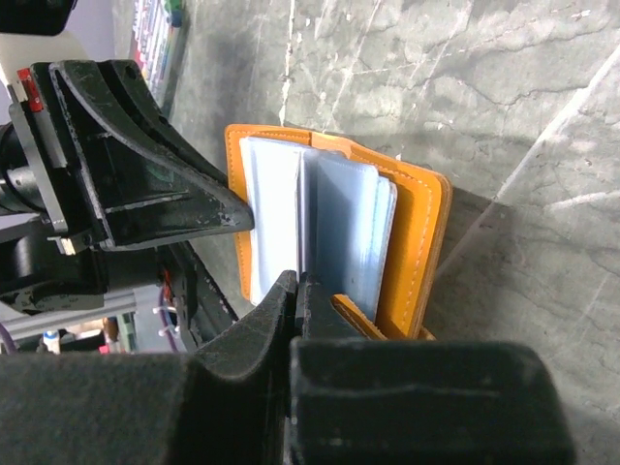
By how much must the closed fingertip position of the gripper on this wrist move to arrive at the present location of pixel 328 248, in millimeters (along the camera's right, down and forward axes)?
(10, -12, 14)

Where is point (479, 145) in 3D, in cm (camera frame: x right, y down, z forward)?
(4.7, -2.4, 11.6)

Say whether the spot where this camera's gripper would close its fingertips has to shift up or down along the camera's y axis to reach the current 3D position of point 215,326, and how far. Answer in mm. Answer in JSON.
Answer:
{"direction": "down", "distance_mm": 64}

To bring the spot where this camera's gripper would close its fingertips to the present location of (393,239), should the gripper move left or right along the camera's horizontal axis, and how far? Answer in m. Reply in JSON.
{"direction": "right", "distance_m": 0.029}

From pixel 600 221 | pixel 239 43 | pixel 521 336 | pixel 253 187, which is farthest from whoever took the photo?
pixel 239 43

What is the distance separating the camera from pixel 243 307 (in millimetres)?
301

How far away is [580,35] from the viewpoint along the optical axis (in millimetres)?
90

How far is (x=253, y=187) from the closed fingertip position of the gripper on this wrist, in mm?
82

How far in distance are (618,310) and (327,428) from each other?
0.09 meters

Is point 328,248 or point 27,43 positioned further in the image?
point 27,43

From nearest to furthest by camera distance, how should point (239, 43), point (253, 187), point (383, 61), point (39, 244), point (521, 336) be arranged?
point (521, 336) → point (383, 61) → point (253, 187) → point (239, 43) → point (39, 244)

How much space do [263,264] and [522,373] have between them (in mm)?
195

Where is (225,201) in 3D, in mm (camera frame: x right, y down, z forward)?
(-45, -16, 223)

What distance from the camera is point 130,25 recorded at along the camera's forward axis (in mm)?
489

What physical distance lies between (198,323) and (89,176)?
0.22 m

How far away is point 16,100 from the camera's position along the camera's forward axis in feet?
0.68

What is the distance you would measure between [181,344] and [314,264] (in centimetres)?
36.9

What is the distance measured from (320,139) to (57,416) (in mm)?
160

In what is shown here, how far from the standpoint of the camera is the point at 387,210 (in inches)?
4.87

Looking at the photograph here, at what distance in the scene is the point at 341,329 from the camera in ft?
0.30

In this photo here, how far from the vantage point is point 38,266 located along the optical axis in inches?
14.48

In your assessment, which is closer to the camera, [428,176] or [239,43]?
[428,176]

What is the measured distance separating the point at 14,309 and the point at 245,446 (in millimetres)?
409

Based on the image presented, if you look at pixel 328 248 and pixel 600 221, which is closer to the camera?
pixel 600 221

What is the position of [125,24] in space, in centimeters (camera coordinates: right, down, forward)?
(-22.4, -25.2, 51.0)

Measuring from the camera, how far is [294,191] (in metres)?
0.17

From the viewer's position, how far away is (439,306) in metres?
0.14
